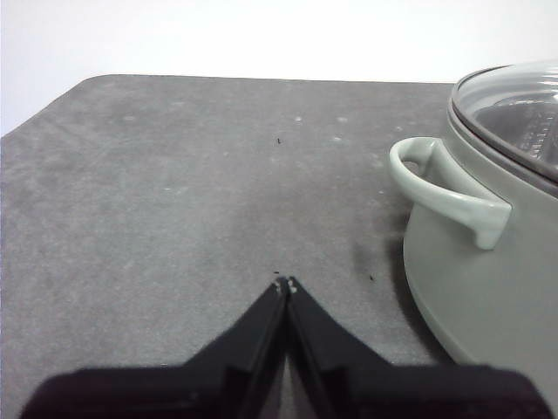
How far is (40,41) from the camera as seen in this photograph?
697 mm

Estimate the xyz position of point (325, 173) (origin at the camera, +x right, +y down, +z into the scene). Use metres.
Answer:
(0.045, -0.041, 0.441)

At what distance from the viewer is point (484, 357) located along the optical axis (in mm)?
203

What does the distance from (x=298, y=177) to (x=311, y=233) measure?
0.329 feet

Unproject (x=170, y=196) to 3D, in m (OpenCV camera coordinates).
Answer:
(-0.113, -0.013, 0.390)

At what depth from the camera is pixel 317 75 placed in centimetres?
73.8

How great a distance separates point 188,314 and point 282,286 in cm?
16.7

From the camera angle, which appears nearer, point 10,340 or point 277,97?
point 10,340

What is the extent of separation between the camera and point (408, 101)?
651 millimetres

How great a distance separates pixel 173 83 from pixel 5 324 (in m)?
0.532

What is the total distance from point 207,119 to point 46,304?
355 millimetres

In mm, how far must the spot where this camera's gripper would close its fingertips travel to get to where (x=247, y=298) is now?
156

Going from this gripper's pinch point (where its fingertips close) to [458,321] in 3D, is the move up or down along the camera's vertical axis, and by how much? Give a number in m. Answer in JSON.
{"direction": "down", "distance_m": 0.033}

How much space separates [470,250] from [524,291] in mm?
30

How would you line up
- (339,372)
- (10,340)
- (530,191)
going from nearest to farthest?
(339,372) < (530,191) < (10,340)

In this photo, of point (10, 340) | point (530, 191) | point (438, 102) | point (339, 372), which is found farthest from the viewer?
point (438, 102)

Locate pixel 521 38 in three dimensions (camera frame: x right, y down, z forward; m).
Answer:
(0.425, -0.308, 0.714)

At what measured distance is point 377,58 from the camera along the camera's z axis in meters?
0.725

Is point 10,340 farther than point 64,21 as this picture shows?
No

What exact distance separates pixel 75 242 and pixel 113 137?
218mm

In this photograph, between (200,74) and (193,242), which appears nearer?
(193,242)

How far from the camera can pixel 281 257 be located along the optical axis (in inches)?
12.59

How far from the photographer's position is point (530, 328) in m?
0.177

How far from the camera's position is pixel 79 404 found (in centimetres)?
5.2

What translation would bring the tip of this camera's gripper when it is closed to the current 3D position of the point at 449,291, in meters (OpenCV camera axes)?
(0.090, 0.018, 0.085)

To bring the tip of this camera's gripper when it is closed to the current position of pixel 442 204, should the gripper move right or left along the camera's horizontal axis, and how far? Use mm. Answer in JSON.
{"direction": "right", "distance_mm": 70}

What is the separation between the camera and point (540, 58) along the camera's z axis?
0.734 meters
